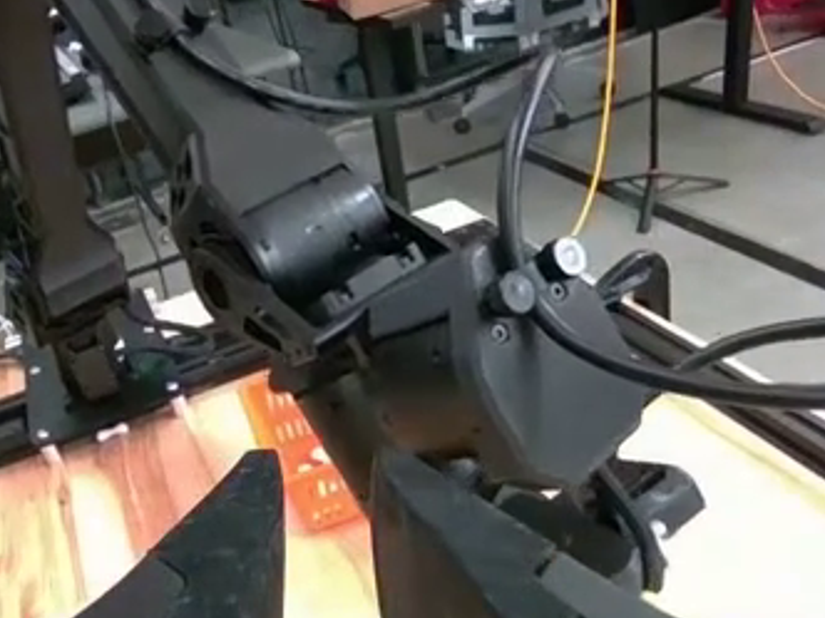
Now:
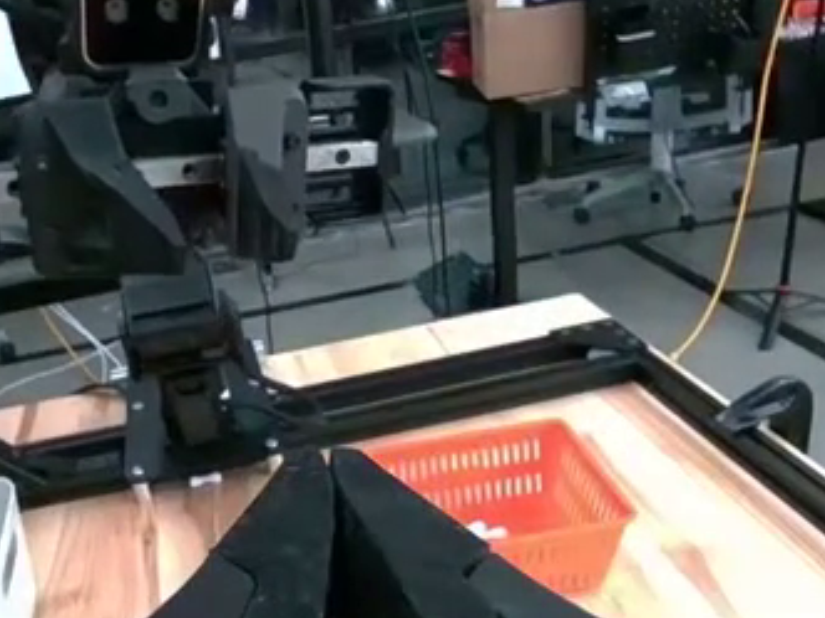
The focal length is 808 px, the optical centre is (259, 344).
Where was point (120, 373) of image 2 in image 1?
[14, 341]
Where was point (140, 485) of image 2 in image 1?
[47, 447]
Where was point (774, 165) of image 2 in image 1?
[632, 54]
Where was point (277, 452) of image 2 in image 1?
[178, 394]
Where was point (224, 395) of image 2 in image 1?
[119, 345]
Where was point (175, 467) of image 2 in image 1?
[80, 425]
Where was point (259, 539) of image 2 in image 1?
on the gripper
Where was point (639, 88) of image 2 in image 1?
out of view
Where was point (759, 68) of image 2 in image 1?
out of view
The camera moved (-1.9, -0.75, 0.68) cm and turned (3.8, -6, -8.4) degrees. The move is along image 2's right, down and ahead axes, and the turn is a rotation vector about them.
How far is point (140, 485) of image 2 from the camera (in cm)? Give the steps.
Same point in image 1: (47, 447)
Lens distortion: small
Corrected for the turn = (47, 447) rotated by (-3.8, 6, 8.4) degrees = (117, 473)
Disparity in x = 117 - 140 = -23 px
Pixels from centre = 117 - 259 = -142 px
Depth = (focal length × move right - pixels from centre × move ahead) / disparity = (808 × (-1.9) - (-142) × 0.68) / (-23) = (-1535.2 - (-96.56)) / (-23) = -1438.64 / (-23) = 62.5 cm
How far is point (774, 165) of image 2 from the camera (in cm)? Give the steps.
Same point in image 1: (632, 54)
Lens distortion: small
Corrected for the turn = (632, 54) rotated by (-3.8, 6, 8.4) degrees = (768, 164)
Disparity in x = 768 - 774 = -6 px, too small to triangulate
Depth by eye ≈ 326.7 cm
